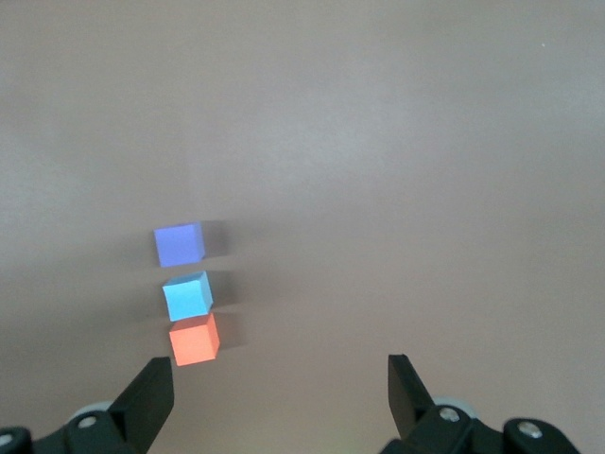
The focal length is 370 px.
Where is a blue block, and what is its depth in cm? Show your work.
Position in the image: (187, 293)
Edges: (183, 275), (192, 315)
Size in pixels = sqrt((192 - 183)^2 + (315 - 275)^2) = 41 px
Physical size: about 6.9 cm
Depth = focal length * physical size / size in pixels = 370 * 6.9 / 41 = 62.3 cm
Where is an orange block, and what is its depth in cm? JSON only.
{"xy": [194, 336], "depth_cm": 59.3}
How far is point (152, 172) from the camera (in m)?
0.610
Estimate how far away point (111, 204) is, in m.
0.611
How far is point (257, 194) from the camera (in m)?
0.631
